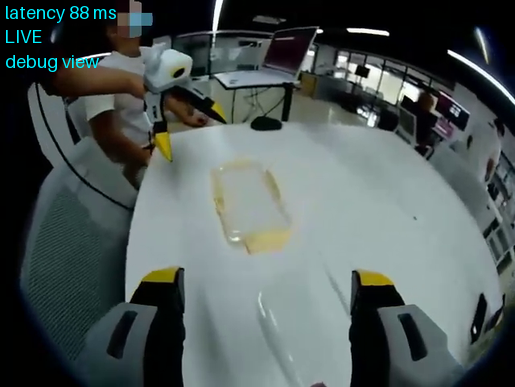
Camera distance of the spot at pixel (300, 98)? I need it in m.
About 3.871 metres
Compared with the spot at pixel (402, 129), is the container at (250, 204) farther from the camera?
No
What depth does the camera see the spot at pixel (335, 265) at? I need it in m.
About 0.217 metres
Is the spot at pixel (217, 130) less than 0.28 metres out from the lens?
No
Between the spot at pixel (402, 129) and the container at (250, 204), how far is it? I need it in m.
About 2.360 metres
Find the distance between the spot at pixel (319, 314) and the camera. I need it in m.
About 0.168 metres
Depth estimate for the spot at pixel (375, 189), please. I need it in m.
About 0.346 metres
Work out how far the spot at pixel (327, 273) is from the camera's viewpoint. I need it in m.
About 0.209 metres
